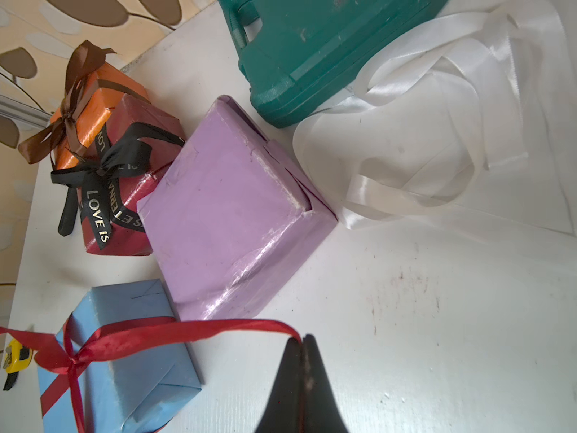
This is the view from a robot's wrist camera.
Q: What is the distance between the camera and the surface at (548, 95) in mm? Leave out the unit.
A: 164
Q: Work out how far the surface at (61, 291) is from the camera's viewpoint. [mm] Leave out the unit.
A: 466
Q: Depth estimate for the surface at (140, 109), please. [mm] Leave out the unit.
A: 309
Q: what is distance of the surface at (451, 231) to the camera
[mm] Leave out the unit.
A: 181
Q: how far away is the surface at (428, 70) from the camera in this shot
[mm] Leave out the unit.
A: 206
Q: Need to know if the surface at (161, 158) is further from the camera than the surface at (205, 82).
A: no
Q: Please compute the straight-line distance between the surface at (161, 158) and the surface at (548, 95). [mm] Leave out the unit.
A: 346
